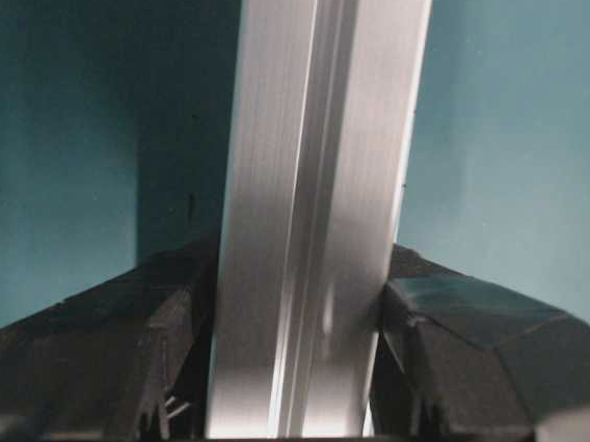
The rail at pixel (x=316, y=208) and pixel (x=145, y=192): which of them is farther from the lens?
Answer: Pixel (x=145, y=192) is farther.
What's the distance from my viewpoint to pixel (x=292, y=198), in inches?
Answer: Roughly 4.4 in from the viewpoint.
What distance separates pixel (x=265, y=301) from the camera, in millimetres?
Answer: 114 mm or so.
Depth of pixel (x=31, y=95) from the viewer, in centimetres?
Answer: The depth is 15.9 cm.
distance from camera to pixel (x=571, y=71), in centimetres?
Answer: 17.3 cm, roughly.
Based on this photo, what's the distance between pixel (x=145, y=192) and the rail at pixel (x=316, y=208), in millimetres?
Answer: Best guess: 70 mm.
